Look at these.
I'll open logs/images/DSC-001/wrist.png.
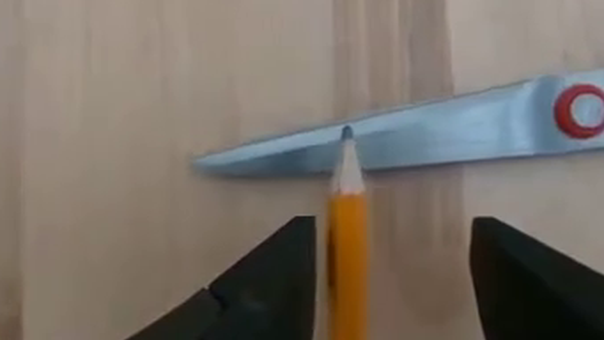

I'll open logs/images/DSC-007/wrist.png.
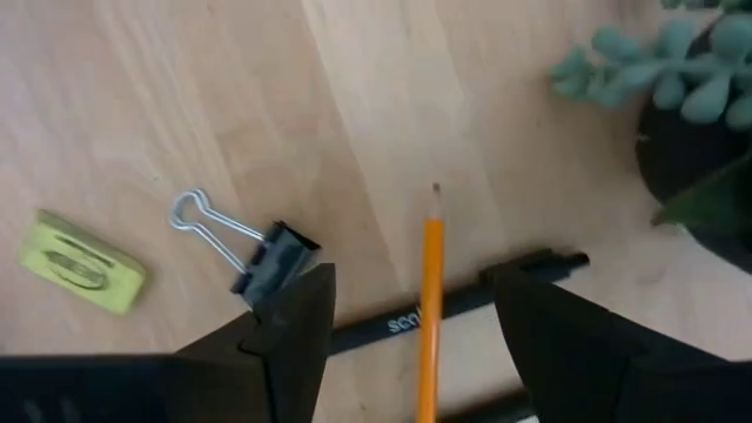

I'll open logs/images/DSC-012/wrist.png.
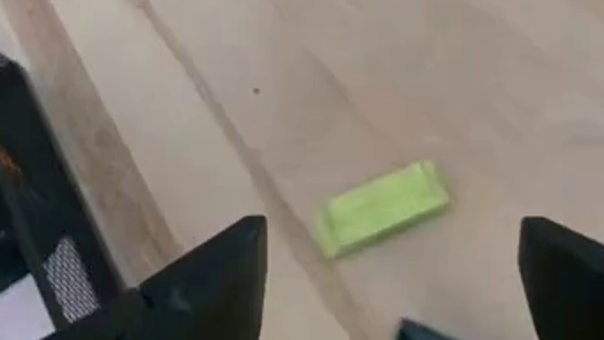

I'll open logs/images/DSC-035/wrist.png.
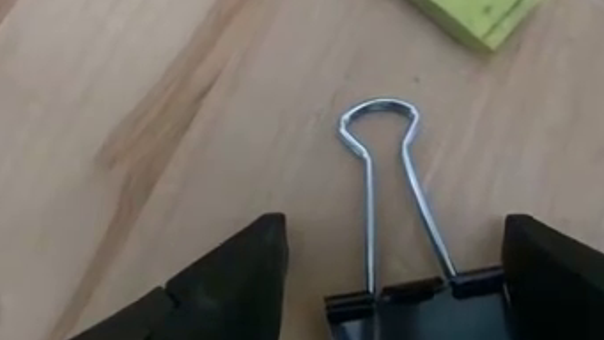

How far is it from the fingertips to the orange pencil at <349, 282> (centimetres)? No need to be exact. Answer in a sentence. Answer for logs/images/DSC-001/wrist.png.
From the end effector fingertips to the orange pencil at <349, 282> it is 1 cm.

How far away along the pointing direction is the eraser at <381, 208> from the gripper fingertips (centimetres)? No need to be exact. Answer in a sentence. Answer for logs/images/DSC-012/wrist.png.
In the gripper's forward direction, the gap from the tips to the eraser at <381, 208> measures 9 cm.

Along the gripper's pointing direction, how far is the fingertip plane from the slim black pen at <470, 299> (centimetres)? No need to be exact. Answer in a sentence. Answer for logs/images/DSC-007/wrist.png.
Counting only the direction the gripper points, the slim black pen at <470, 299> is ahead of the jaw tips by 3 cm.

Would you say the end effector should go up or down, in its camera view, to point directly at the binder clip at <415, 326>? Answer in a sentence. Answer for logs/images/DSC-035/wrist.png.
In the camera picture, the jaws need to travel toward the binder clip at <415, 326> by going down.

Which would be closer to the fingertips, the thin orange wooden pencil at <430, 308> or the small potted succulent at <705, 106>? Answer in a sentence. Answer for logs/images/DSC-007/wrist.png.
When the thin orange wooden pencil at <430, 308> and the small potted succulent at <705, 106> are compared by distance to the fingertips, the closer is the thin orange wooden pencil.

